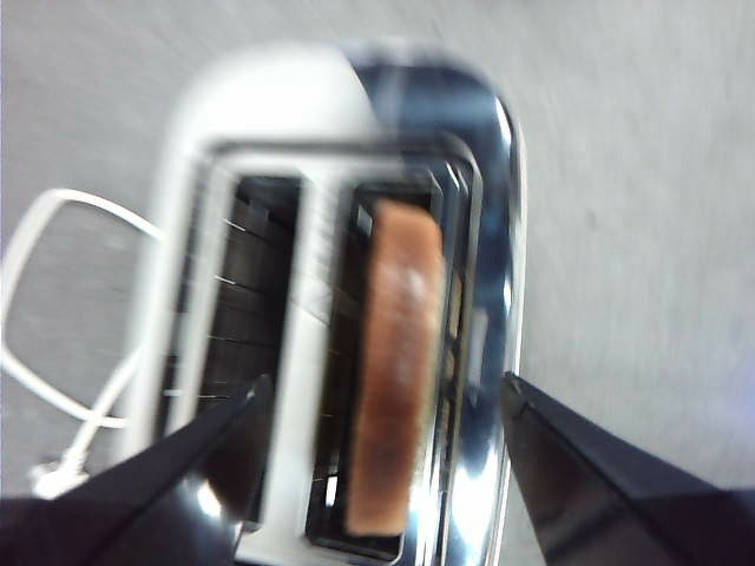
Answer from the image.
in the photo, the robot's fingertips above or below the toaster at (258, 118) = below
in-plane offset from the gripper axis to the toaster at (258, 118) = left by 6cm, up by 6cm
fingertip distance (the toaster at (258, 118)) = 16cm
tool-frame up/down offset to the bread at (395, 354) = down by 2cm
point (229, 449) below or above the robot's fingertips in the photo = below
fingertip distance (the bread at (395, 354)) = 6cm
